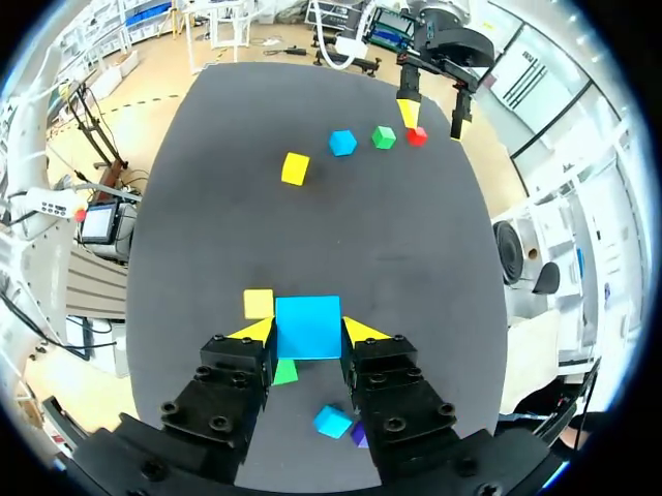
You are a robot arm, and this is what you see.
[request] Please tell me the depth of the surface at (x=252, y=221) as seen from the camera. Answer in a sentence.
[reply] The surface at (x=252, y=221) lies at roughly 27 cm from the camera.
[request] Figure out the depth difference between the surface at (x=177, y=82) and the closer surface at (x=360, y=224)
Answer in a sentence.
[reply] The extra depth of the surface at (x=177, y=82) over the surface at (x=360, y=224) is 102 cm.
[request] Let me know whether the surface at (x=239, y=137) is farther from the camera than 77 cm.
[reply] nope
